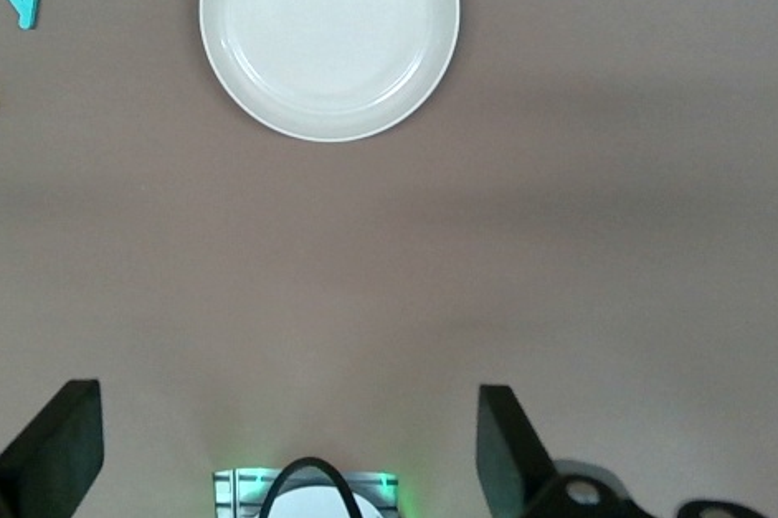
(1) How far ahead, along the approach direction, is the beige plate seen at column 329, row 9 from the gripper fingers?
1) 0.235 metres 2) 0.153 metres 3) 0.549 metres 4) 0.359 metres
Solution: 4
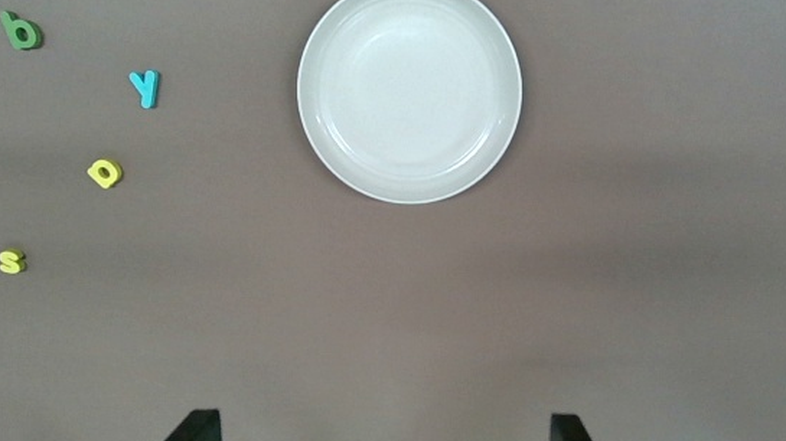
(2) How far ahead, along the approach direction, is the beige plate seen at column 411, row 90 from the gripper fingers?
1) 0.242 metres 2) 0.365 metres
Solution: 2
